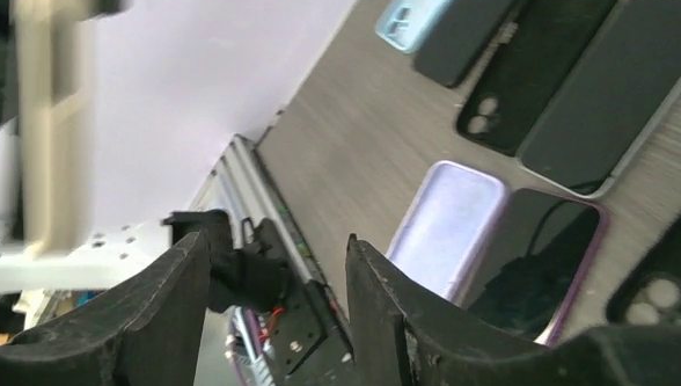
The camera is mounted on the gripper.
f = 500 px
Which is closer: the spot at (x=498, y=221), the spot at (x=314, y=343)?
spot at (x=498, y=221)
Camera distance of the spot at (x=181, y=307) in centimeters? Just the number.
11
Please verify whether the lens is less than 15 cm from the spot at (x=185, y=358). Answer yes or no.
Yes
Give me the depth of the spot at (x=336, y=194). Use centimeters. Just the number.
56
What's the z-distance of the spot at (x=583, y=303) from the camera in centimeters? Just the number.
34
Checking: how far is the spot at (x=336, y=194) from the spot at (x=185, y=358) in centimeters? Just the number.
45
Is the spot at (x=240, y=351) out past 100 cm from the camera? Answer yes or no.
No
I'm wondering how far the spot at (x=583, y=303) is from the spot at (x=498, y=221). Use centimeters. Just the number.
8
